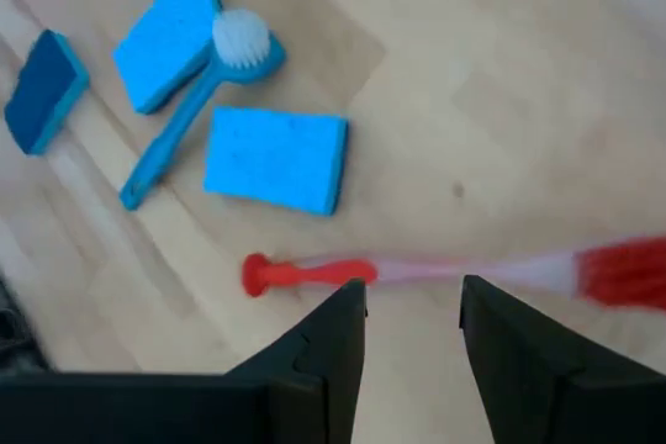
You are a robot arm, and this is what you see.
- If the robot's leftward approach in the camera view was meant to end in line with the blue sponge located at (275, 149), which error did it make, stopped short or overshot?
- stopped short
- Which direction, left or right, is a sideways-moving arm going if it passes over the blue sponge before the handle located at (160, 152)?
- left
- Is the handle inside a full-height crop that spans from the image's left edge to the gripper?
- yes
